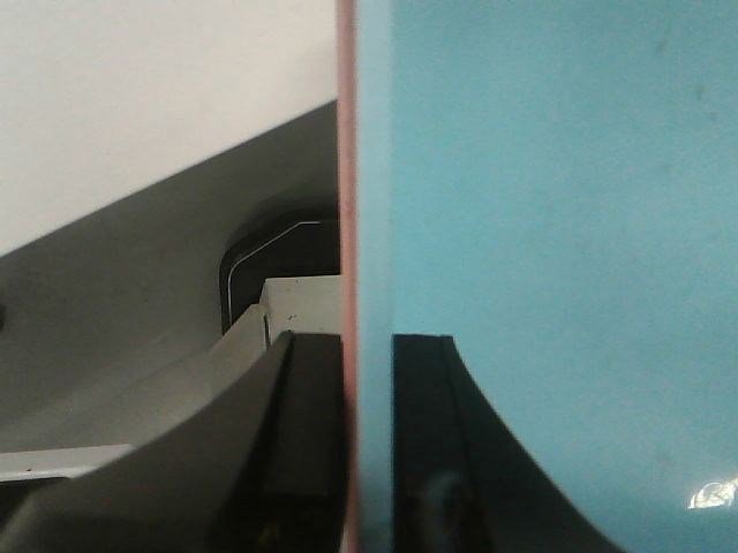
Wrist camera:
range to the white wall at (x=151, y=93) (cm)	30.9
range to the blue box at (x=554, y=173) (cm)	18.4
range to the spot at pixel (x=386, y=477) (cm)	8.0
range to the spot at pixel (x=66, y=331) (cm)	108.3
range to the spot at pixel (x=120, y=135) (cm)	30.8
